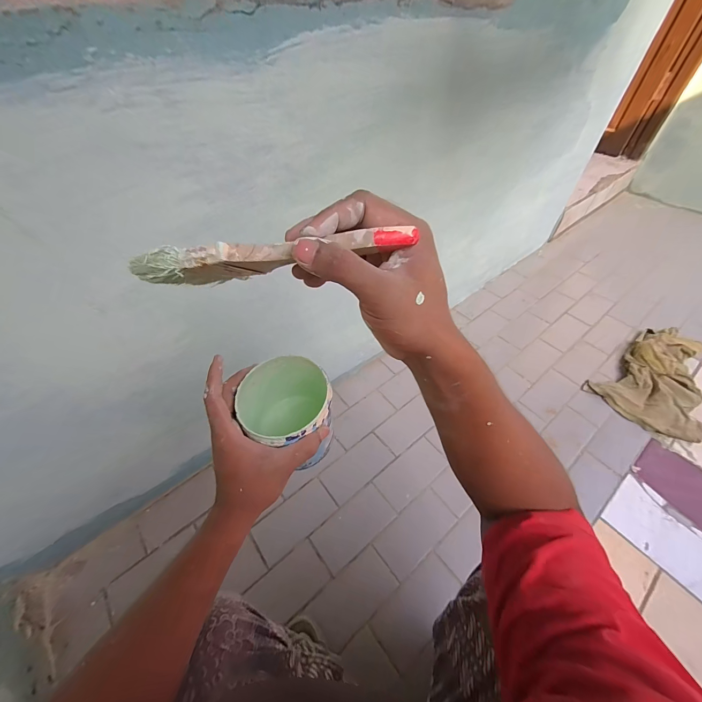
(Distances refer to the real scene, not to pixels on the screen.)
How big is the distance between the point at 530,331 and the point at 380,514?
850 millimetres

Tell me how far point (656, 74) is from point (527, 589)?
2.299 m

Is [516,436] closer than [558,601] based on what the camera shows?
No

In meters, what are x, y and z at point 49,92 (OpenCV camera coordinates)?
(-0.289, -0.248, 0.290)

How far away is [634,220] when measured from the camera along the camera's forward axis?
1.574m

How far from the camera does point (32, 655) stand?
22.74 inches

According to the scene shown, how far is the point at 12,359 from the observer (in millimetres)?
432

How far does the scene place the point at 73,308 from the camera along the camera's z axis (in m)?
0.428

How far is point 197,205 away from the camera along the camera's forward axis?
442mm

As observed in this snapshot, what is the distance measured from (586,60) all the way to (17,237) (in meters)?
1.255

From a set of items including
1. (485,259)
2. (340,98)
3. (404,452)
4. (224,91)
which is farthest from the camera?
(485,259)

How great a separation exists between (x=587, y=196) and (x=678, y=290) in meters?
0.574

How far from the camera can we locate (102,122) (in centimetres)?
31.8

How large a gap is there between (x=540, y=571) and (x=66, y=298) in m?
0.619

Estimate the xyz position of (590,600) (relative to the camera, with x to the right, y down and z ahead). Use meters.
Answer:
(0.162, 0.169, 0.202)

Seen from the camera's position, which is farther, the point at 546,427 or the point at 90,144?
the point at 546,427

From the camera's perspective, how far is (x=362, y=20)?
16.44 inches

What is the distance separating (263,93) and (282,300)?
330mm

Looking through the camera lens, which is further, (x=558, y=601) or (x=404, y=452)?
(x=404, y=452)

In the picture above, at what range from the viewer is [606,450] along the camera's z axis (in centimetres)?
82.5

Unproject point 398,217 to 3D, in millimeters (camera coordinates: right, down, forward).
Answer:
(32, -88, 200)

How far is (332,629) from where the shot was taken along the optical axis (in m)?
0.603

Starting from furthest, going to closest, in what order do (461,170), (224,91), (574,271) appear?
(574,271) > (461,170) > (224,91)
